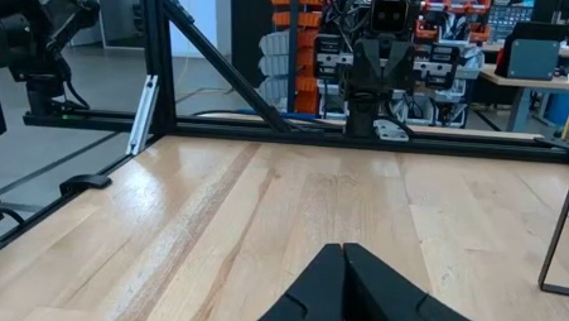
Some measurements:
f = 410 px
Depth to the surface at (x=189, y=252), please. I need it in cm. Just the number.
40.9
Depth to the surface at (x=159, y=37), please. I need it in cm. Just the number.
71.1
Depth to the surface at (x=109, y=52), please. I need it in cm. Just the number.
544.6
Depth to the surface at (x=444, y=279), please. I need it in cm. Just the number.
37.1
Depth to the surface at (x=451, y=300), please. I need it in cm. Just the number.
34.3
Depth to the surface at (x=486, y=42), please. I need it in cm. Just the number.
224.8
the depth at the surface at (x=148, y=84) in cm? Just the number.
73.3
